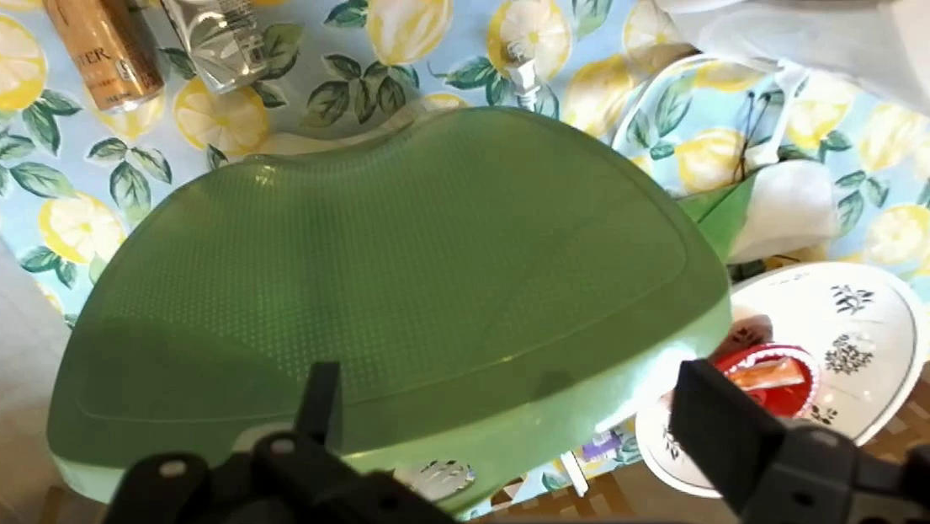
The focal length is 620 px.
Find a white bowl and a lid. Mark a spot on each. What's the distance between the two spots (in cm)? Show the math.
White bowl: pixel (875, 338), depth: about 71.8 cm
Lid: pixel (391, 270), depth: about 24.3 cm
Gap in the image plane: about 56.1 cm
Depth gap = 71.8 - 24.3 = 47.5 cm
Total distance = sqrt(gap in the image plane^2 + depth gap^2) = sqrt(56.1^2 + 47.5^2) = 73.5 cm
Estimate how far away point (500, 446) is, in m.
0.21
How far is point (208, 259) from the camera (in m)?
0.26
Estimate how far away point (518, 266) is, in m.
0.24
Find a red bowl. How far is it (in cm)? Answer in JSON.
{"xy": [787, 403], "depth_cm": 72.6}
